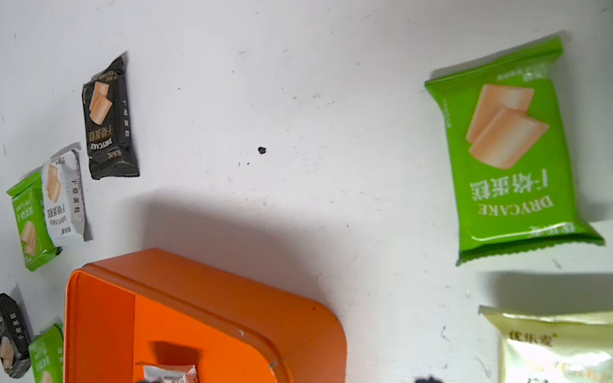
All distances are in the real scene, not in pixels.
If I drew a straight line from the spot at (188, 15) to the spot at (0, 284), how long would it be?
My estimate is 38.8 cm.
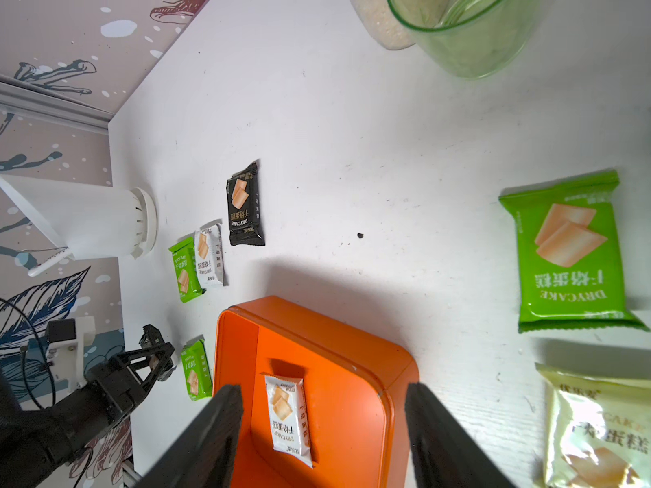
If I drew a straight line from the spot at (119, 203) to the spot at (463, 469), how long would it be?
My estimate is 51.9 cm.
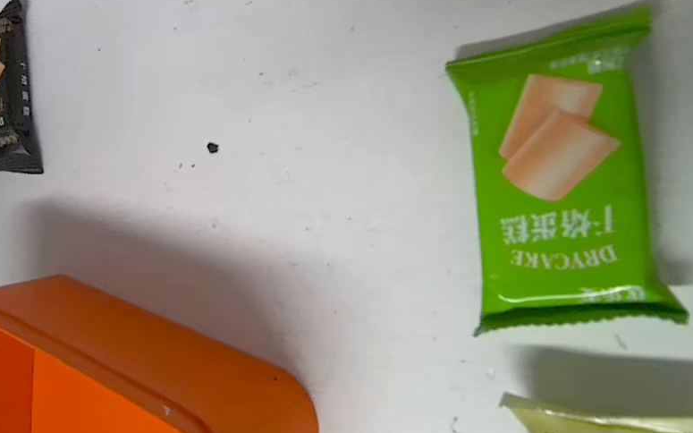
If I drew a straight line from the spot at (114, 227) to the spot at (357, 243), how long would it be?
My estimate is 13.2 cm.
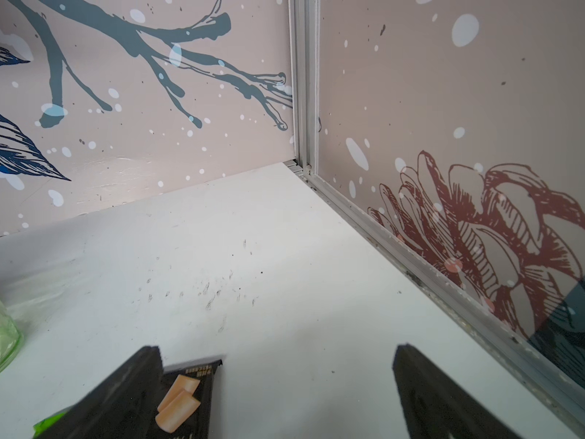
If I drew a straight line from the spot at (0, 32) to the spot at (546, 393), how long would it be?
My estimate is 70.2 cm.
